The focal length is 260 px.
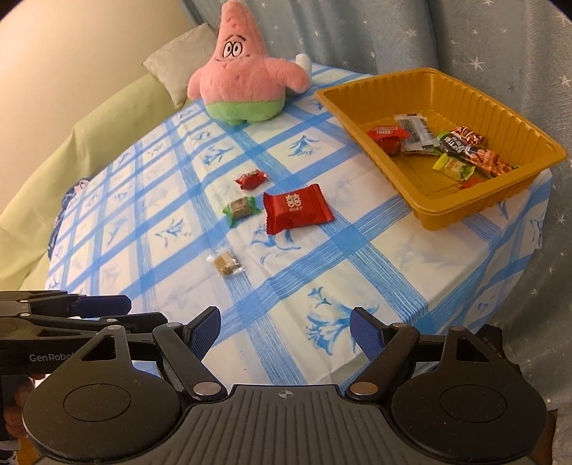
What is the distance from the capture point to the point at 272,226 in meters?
0.262

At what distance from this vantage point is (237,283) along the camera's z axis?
26.1 centimetres

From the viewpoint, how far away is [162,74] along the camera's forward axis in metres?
1.090

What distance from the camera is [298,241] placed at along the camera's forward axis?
10.41 inches

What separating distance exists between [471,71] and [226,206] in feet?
1.649

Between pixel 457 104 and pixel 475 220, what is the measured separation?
7.97 inches

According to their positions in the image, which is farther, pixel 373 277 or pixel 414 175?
pixel 414 175

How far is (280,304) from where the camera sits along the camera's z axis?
0.755ft

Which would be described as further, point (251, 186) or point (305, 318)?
point (251, 186)

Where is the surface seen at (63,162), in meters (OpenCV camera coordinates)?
(-1.299, -0.499, 1.103)

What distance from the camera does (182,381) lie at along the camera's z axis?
2.31 inches

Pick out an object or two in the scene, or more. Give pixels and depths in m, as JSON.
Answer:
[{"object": "white tablecloth", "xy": [375, 271], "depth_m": 0.218}, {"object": "ribbed plastic tray", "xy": [461, 93], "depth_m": 0.266}, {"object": "flat square snack packet", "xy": [296, 212], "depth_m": 0.260}, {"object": "plush star toy", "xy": [239, 85], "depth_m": 0.378}]

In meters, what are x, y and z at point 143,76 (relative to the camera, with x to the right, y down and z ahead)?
(-0.830, -1.001, 1.169)

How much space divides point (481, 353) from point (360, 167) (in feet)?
0.900

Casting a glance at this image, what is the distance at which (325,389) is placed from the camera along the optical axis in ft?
0.190

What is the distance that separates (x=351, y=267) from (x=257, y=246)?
100 millimetres

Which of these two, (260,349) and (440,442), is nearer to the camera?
(440,442)

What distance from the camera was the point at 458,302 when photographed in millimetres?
200
